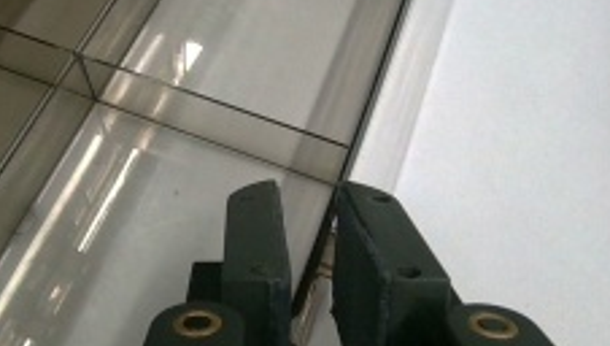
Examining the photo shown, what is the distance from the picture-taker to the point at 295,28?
0.556ft

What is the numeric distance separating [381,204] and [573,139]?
0.287 ft

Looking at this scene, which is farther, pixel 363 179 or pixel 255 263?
pixel 363 179

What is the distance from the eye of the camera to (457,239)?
0.469ft

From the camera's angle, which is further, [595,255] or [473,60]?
[473,60]

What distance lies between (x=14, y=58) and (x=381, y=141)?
0.102 m

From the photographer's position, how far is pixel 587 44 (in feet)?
0.575

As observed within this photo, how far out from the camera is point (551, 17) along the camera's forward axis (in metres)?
0.179

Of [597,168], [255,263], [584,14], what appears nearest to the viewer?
[255,263]

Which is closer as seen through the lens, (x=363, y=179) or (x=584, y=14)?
(x=363, y=179)

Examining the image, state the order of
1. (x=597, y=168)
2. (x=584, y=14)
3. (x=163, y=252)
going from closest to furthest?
1. (x=163, y=252)
2. (x=597, y=168)
3. (x=584, y=14)

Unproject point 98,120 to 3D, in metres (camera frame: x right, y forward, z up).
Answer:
(-0.054, 0.150, 0.014)

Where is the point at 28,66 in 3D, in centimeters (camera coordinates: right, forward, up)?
(-7.5, 15.5, 2.9)

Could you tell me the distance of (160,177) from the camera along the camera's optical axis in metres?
0.144

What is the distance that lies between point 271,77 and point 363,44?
0.094 ft

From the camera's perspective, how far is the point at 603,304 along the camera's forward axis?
138 millimetres

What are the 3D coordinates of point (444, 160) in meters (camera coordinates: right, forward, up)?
(0.035, 0.153, 0.003)

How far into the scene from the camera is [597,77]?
170 millimetres

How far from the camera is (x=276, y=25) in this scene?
0.557 feet

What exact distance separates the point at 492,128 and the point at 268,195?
8.0 cm

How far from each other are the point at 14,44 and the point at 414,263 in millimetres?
133

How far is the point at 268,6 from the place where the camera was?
173 mm

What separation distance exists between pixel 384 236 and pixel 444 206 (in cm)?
6.7
